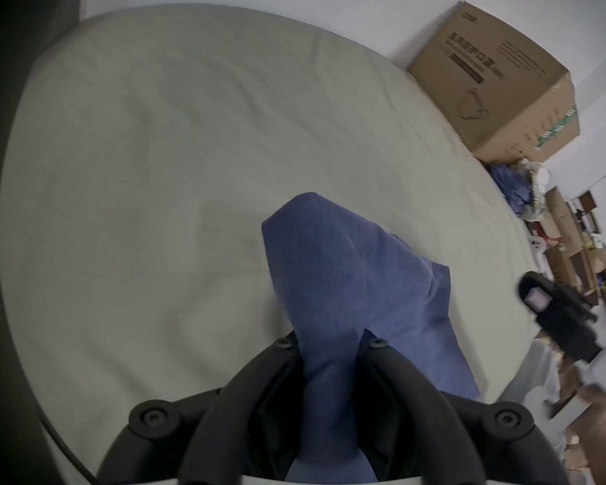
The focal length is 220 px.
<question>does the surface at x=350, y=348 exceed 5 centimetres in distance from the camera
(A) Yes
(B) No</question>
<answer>(A) Yes</answer>
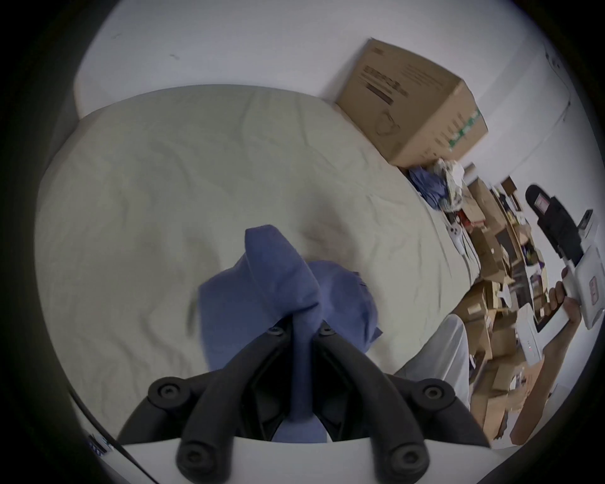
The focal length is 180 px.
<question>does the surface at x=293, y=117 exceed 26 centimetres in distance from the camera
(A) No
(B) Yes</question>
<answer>(B) Yes</answer>
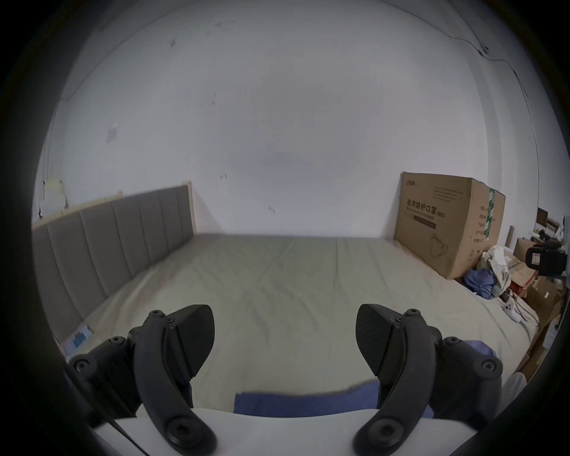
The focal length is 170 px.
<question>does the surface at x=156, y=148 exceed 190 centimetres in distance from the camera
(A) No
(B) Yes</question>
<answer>(A) No</answer>
